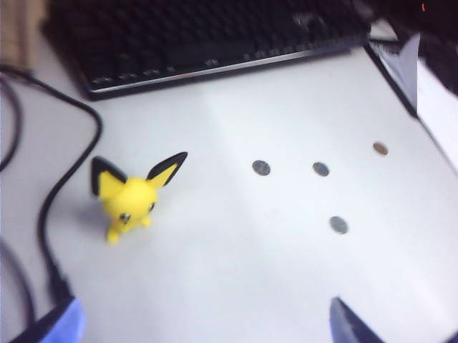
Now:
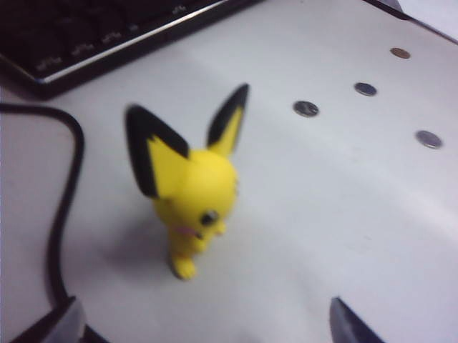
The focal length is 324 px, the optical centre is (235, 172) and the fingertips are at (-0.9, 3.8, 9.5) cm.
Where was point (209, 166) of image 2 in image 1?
[135, 191]
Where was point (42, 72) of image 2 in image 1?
[96, 84]
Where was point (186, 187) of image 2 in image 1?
[116, 198]
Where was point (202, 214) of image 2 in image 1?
[121, 214]
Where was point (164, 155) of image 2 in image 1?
[109, 180]
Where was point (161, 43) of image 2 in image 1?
[189, 82]
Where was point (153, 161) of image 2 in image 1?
[101, 182]
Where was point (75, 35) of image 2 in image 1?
[124, 66]
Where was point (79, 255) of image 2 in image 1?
[61, 210]
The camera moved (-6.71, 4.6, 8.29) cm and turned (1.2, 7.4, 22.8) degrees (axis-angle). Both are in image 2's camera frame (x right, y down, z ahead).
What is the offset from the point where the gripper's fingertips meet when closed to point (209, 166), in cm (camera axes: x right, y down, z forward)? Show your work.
Match in image 1: (135, 191)
Lens distortion: small
Without the rotation = (135, 191) rotated by (-1.2, -7.4, -22.8) degrees = (105, 246)
Disparity in x = 105 - 209 = -104 px
Pixels from centre = 105 - 235 = -130 px
Depth = (focal length × move right - pixels from centre × move ahead) / disparity = (324 × (-6.71) - (-130) × 8.29) / (-104) = (-2174.04 - (-1077.7)) / (-104) = -1096.34 / (-104) = 10.5 cm
Right of the camera = (x - centre x) × depth / focal length = (209 - 235) × 10.5 / 324 = -0.8 cm
Down from the camera = (y - centre y) × depth / focal length = (166 - 172) × 10.5 / 324 = -0.2 cm
From the fingertips = (right, down, depth) - fingertips = (-0.8, -0.2, 10.5) - (-0.9, 3.8, 9.5) = (0.1, -4.0, 1.0) cm
Is that point where the fingertips would close? no
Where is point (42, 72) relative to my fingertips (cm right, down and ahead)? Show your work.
Match in image 1: (96, 84)
Lens distortion: small
Without the rotation = (96, 84) rotated by (-1.2, -7.4, -22.8) degrees = (21, 158)
Disparity in y = 158 - 72 = 86 px
Pixels from centre = 158 - 172 = -14 px
Depth = (focal length × move down - pixels from centre × move ahead) / disparity = (324 × 4.6 - (-14) × 8.29) / 86 = (1490.4 - (-116.06)) / 86 = 1606.46 / 86 = 18.7 cm
Right of the camera ≈ -11.0 cm
Down from the camera ≈ -5.7 cm
From the fingertips = (right, down, depth) - fingertips = (-11.0, -5.7, 18.7) - (-0.9, 3.8, 9.5) = (-10.1, -9.5, 9.2) cm
Is that point where the fingertips would close? no
